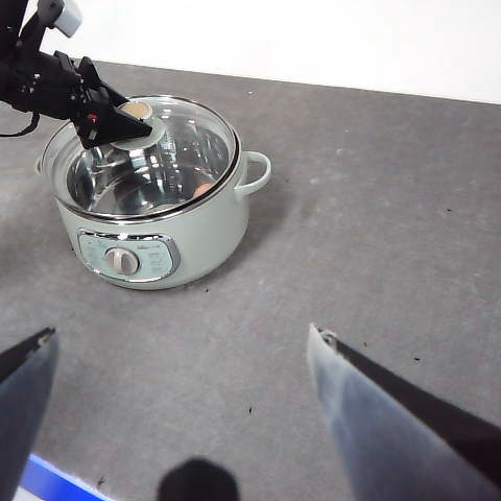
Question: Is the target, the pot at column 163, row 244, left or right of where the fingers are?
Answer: Left!

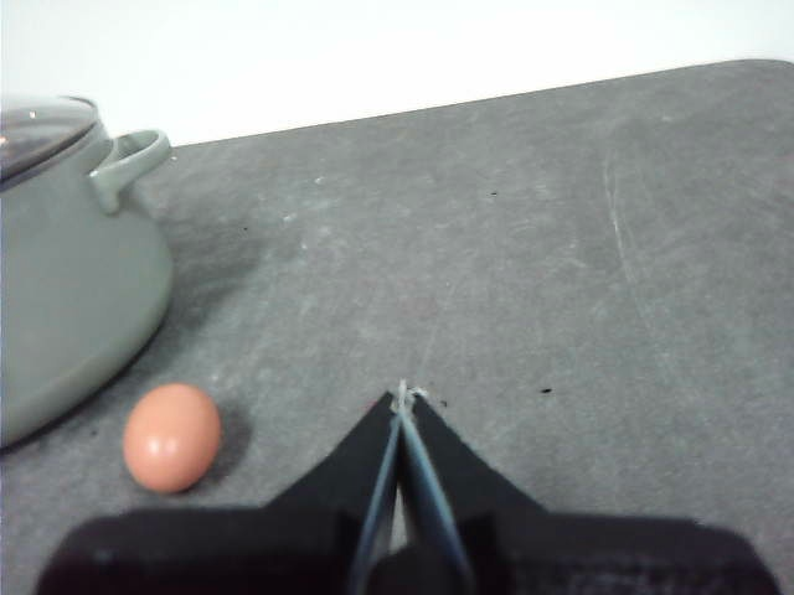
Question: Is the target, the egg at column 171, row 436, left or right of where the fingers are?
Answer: Left!

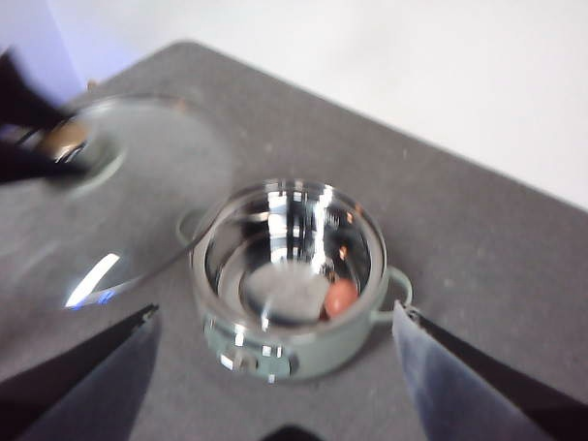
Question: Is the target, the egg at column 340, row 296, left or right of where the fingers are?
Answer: Right!

